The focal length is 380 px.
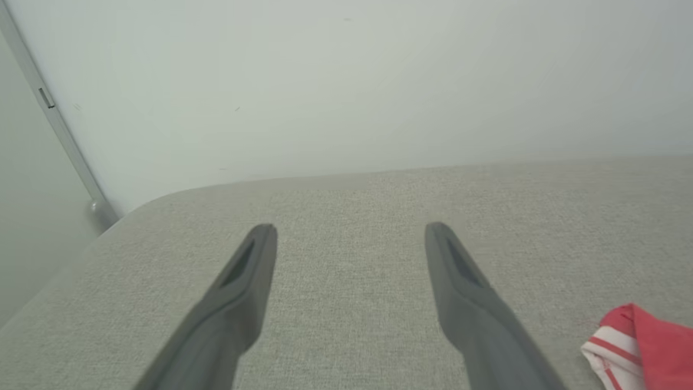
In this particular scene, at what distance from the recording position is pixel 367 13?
0.58 m

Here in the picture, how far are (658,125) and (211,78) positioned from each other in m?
0.76

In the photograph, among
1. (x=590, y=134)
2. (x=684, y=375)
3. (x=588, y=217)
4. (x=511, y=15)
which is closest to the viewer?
(x=684, y=375)

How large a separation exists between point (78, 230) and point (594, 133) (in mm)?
997

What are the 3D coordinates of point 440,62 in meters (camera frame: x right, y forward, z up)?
(0.150, 0.599, 0.211)

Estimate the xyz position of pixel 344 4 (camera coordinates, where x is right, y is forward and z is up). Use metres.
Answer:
(-0.002, 0.581, 0.289)

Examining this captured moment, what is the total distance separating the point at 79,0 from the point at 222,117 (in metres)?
0.29

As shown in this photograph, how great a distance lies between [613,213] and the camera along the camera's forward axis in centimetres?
31.7

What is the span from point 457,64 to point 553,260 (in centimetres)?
41.0

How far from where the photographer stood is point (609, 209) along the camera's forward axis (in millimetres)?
325

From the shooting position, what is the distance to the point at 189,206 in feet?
1.56

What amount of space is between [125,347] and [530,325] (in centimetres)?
28.3

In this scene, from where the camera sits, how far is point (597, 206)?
332mm

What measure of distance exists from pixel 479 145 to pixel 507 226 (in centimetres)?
36.5

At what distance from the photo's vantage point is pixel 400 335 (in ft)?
0.80

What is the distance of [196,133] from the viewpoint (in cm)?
74.2

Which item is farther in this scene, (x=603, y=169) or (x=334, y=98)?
(x=334, y=98)

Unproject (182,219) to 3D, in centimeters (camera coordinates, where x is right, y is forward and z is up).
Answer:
(-18.9, 44.5, -2.8)

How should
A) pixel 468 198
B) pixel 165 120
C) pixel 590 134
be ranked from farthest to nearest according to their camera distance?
1. pixel 165 120
2. pixel 590 134
3. pixel 468 198

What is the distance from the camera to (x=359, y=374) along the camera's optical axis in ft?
0.73

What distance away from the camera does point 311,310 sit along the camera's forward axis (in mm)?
275

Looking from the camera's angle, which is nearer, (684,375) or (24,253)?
(684,375)

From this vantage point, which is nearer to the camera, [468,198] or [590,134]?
[468,198]
